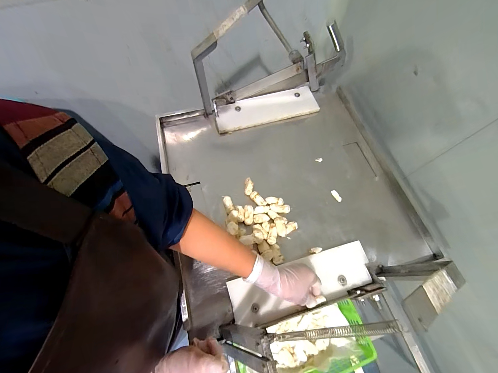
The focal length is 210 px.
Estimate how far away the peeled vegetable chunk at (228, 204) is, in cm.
53.6
